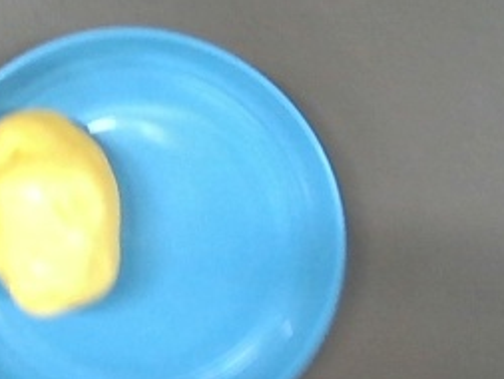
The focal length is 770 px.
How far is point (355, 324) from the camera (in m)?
0.387
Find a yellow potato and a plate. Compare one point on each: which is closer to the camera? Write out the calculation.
Yellow potato: pixel (46, 178), depth ≈ 32.5 cm
Plate: pixel (218, 310), depth ≈ 38.1 cm
Comparison: 32.5 < 38.1
Answer: yellow potato
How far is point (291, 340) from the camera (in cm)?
37.6
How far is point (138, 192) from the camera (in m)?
0.370
